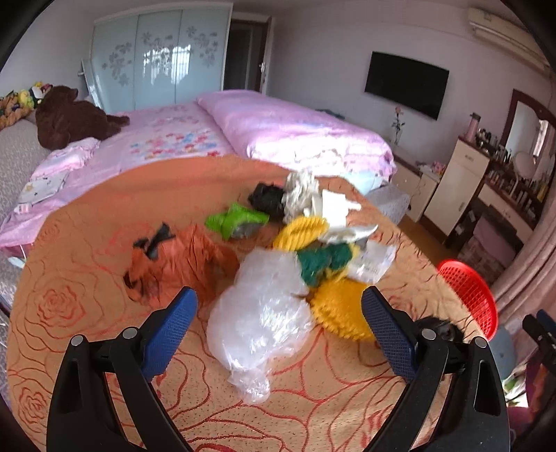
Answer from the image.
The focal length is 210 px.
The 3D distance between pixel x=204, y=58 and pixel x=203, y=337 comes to 3.75m.
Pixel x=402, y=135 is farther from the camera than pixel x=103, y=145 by 0.86m.
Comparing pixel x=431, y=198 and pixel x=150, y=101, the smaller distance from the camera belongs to pixel x=431, y=198.
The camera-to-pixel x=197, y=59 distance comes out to 2.36m.
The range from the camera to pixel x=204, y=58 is 2.40m.
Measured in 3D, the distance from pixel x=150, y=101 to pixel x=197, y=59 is 0.98m.
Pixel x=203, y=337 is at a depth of 0.16m.
